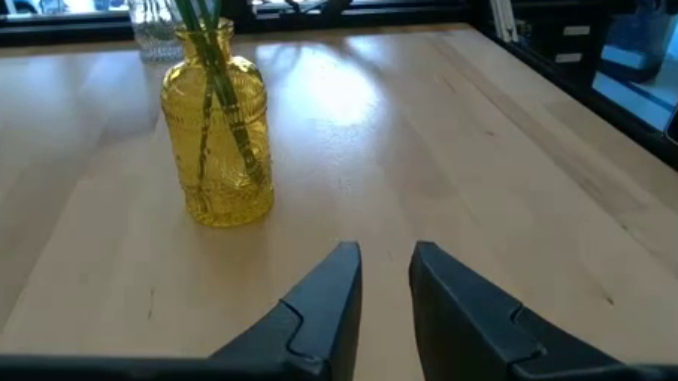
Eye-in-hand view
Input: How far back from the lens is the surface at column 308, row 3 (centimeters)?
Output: 72.7
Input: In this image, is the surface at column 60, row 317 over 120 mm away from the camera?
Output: Yes
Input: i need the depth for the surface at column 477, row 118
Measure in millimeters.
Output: 454
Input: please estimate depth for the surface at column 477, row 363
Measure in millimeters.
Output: 68
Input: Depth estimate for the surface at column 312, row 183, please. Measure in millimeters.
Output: 364
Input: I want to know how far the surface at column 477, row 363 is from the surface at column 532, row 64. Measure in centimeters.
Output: 58.8
